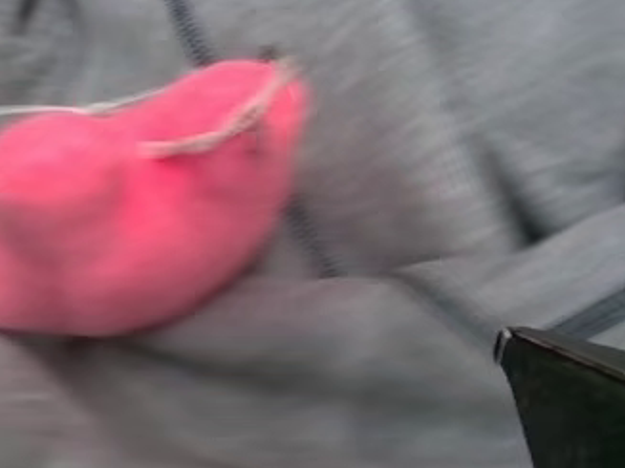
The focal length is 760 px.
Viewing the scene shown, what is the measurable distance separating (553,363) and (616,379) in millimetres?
12

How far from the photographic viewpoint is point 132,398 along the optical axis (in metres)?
0.17

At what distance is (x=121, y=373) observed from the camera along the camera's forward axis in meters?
0.18

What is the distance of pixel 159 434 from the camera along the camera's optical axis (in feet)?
0.53

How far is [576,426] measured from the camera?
8.9cm

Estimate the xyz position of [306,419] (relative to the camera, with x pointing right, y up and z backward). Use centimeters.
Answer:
(-0.1, -4.1, -16.7)

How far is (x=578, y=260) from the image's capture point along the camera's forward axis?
16.6 centimetres

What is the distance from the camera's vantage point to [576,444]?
8.9 cm

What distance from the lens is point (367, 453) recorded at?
15.6cm

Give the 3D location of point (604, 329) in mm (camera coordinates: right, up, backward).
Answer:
(56, -19, -158)

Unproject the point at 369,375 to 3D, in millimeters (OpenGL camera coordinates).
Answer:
(12, -31, -170)

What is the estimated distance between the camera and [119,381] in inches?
6.85

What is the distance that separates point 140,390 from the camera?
17.3cm
